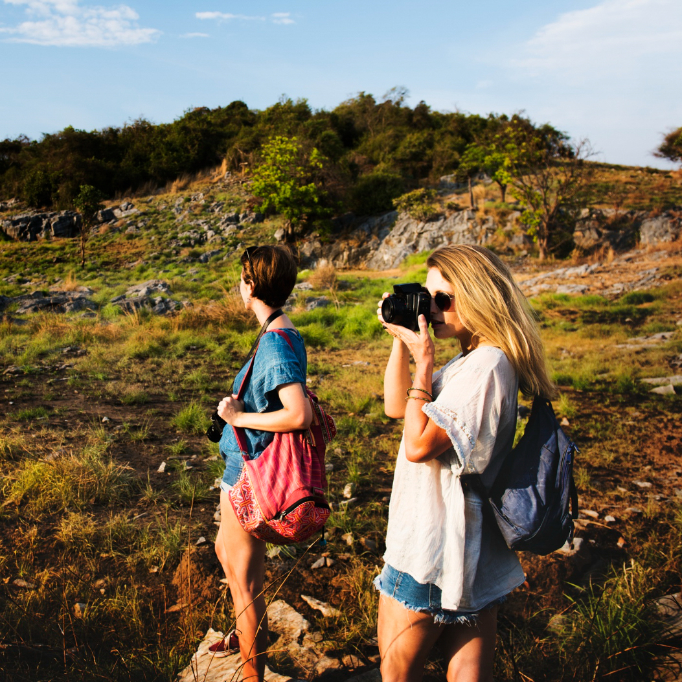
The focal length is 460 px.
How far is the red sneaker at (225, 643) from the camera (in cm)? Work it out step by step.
Edges: (210, 654), (238, 635)
Physical size across the line of sight ≈ 14.9 cm
Size in pixels = √((238 - 210)² + (654 - 635)²) = 34 px
Distance = focal length × physical size / size in pixels = 460 × 14.9 / 34 = 201.6 cm
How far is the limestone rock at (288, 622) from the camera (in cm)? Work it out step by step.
Edges: (267, 607), (301, 635)
Physical size across the line of sight ≈ 21.9 cm
Size in pixels = √((301 - 267)² + (635 - 607)²) = 44 px
Distance = focal length × physical size / size in pixels = 460 × 21.9 / 44 = 229.0 cm
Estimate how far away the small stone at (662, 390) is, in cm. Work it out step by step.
Edges: (650, 392), (674, 388)
Physical size across the line of sight ≈ 29.1 cm
Size in pixels = √((674 - 650)² + (392 - 388)²) = 24 px
Distance = focal length × physical size / size in pixels = 460 × 29.1 / 24 = 557.8 cm
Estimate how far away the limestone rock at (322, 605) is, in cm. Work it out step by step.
Edges: (302, 594), (336, 616)
Physical size across the line of sight ≈ 21.5 cm
Size in pixels = √((336 - 302)² + (616 - 594)²) = 40 px
Distance = focal length × physical size / size in pixels = 460 × 21.5 / 40 = 247.2 cm
